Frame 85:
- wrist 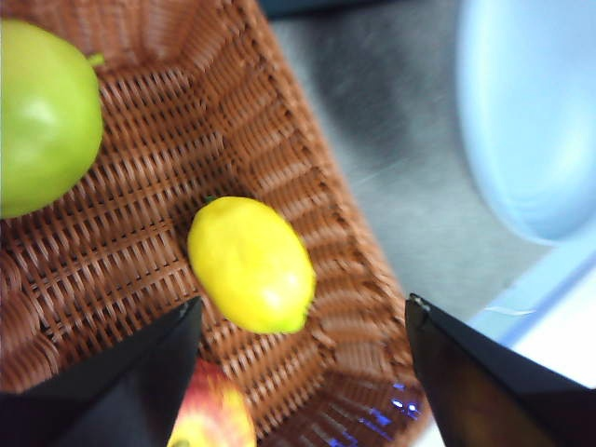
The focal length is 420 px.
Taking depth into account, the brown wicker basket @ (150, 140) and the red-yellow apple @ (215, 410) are 152mm apart.
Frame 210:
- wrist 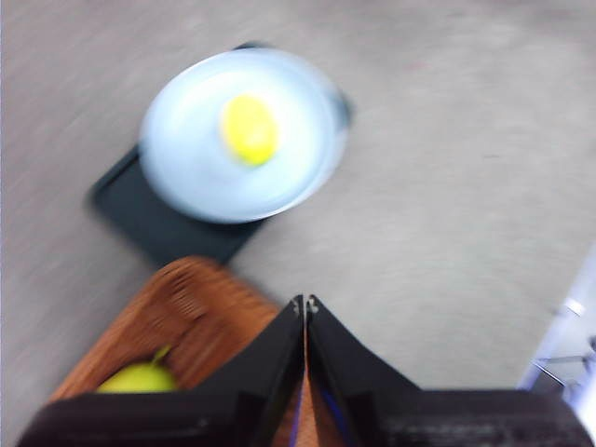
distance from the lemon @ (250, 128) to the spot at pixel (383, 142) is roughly 146mm
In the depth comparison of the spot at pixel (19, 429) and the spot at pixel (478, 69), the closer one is the spot at pixel (19, 429).
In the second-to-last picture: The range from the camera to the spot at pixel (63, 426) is 61mm.
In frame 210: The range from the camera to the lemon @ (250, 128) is 410mm.
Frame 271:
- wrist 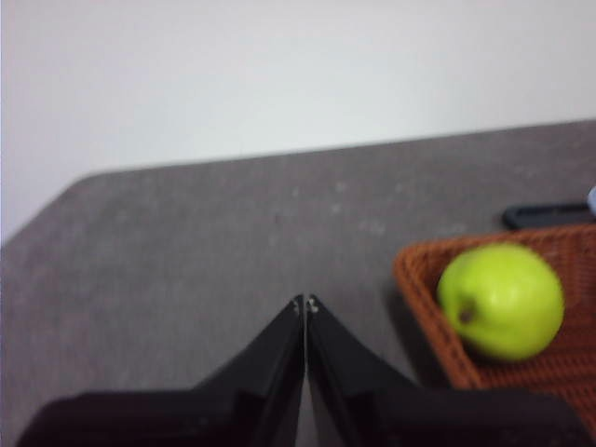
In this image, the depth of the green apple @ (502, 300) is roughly 242mm.
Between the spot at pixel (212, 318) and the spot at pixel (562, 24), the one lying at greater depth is the spot at pixel (562, 24).
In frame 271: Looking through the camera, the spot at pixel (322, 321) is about 110mm away.
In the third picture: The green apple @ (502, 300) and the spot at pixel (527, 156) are 481mm apart.
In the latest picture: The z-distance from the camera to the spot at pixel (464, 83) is 734mm.
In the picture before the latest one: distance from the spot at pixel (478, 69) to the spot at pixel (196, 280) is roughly 383mm
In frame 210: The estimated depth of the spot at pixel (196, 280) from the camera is 371mm.
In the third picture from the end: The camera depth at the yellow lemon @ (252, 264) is 203mm.
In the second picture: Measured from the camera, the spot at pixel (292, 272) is 417mm away.
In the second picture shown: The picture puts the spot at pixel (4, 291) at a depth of 430mm.
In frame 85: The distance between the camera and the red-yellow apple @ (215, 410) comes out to 175mm.
